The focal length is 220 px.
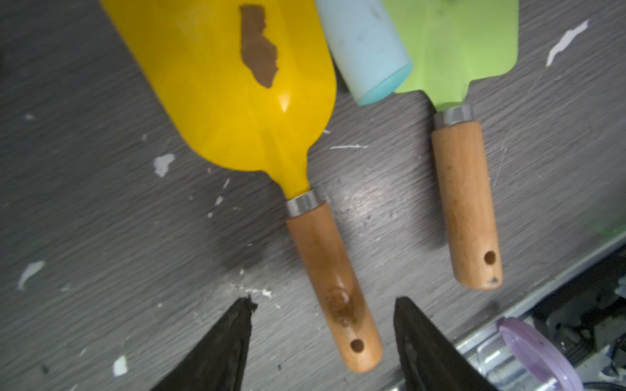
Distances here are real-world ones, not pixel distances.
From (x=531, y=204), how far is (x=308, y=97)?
165 mm

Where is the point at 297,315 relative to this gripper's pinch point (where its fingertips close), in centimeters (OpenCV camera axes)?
(-1.3, 2.0, 3.3)

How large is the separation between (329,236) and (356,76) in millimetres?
63

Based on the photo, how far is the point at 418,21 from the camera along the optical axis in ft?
0.336

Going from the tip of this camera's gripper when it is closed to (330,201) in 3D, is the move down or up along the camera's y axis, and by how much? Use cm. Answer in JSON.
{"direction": "up", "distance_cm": 4.4}

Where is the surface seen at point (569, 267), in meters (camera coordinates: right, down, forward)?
(0.196, 0.058, 0.170)

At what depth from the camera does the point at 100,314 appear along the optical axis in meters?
0.105

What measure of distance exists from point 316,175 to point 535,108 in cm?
14.1

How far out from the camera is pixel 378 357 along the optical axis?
0.105 metres

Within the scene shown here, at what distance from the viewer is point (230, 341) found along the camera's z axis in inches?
2.96

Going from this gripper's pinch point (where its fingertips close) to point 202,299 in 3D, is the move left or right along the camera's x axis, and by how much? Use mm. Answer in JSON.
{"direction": "left", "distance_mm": 61}

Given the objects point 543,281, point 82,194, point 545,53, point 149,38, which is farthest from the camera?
point 543,281

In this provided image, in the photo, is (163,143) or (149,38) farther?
(163,143)

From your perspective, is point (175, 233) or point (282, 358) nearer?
point (175, 233)

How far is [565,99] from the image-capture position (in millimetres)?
137

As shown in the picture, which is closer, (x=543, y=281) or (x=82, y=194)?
(x=82, y=194)

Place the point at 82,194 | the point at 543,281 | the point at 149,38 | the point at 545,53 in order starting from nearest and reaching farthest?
the point at 149,38 → the point at 82,194 → the point at 545,53 → the point at 543,281

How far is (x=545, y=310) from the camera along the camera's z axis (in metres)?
0.164

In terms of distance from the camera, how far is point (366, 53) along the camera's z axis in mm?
78

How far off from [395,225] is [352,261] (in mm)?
32

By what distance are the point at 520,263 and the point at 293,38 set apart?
20.2cm

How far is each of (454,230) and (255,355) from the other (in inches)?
5.08

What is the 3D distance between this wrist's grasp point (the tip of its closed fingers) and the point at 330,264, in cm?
2.0

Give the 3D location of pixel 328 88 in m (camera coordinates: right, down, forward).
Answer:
(0.004, -0.041, 0.095)

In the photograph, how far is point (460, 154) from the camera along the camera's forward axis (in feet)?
0.342

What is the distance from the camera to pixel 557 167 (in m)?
0.147

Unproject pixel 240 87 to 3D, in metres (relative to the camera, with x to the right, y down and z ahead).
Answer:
(-0.032, -0.038, 0.089)
